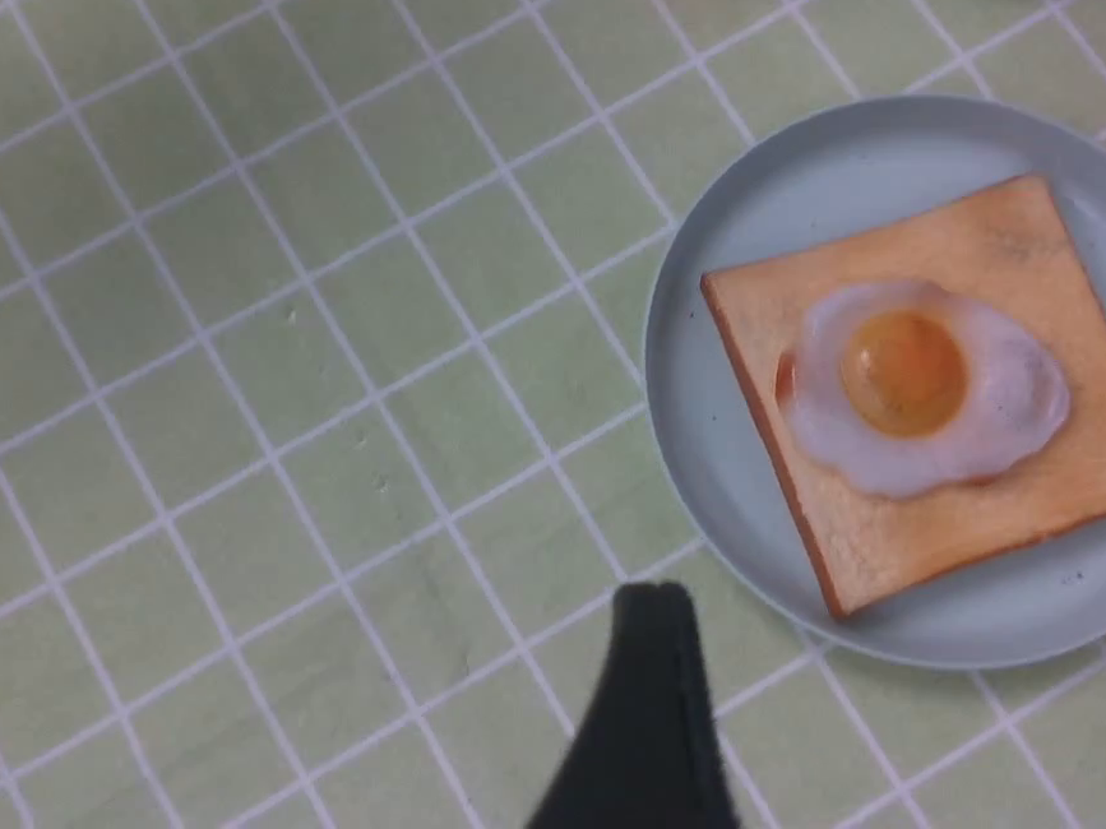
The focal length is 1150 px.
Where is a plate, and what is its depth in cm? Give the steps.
Position in the image: (882, 157)
Edges: (943, 97), (943, 667)
Size in pixels = 667 − 97 = 570 px
Physical size ≈ 18.7 cm
Distance = focal length × physical size ÷ size in pixels = 1150 × 18.7 ÷ 570 = 37.7 cm
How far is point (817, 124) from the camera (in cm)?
39.1
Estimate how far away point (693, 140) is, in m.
0.41
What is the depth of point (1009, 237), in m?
0.38
